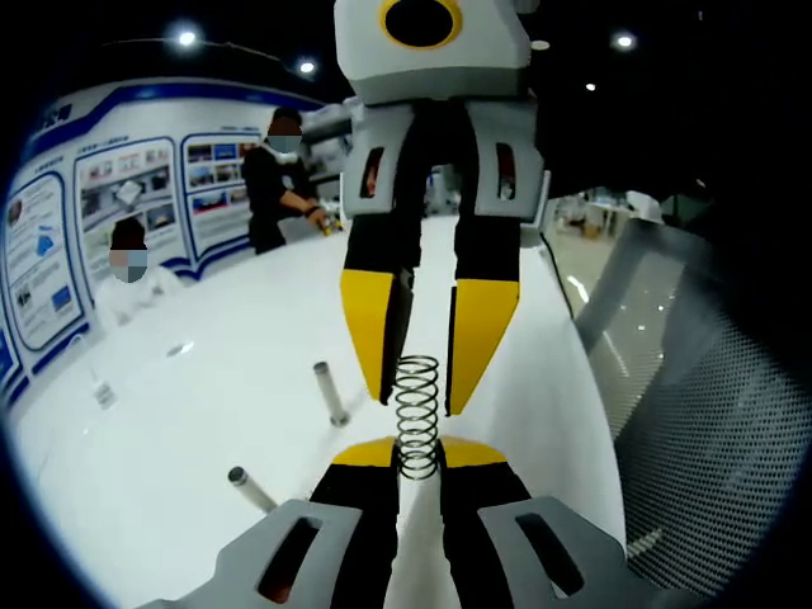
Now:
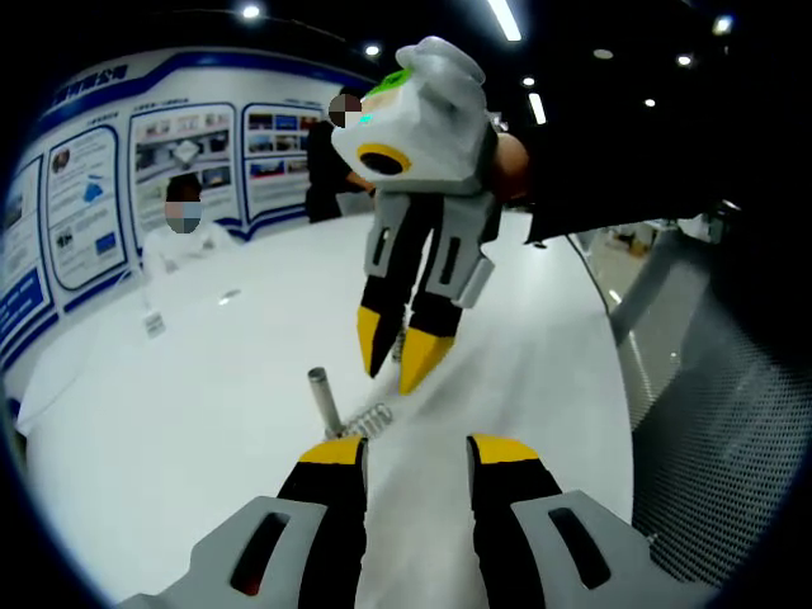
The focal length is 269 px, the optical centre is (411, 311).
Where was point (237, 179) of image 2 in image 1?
[181, 216]
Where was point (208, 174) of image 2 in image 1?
[152, 214]
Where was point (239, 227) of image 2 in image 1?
[187, 267]
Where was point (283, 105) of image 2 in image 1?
[221, 134]
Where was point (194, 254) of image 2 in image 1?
[144, 303]
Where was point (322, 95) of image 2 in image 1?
[259, 119]
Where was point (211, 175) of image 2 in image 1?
[155, 215]
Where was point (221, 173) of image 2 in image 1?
[165, 211]
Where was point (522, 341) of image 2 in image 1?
hidden
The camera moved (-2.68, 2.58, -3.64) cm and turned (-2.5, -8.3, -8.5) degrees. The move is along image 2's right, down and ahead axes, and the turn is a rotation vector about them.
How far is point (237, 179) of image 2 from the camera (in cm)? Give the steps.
In image 1: (181, 216)
Lens distortion: too large to triangulate
Estimated depth ≈ 165.2 cm
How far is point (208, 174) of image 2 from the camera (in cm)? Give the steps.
In image 1: (152, 214)
Lens distortion: too large to triangulate
Estimated depth ≈ 140.9 cm
